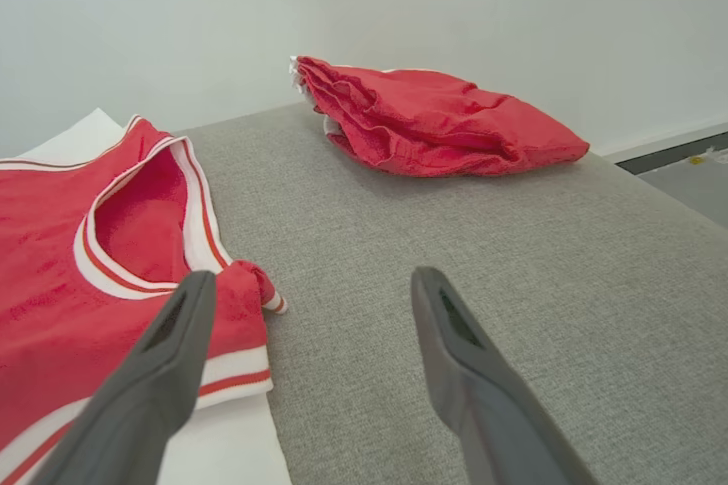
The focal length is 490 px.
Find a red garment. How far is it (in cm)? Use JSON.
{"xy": [425, 126], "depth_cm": 29.5}
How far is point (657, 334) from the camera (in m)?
0.21
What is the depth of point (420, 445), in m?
0.18
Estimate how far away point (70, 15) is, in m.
0.53
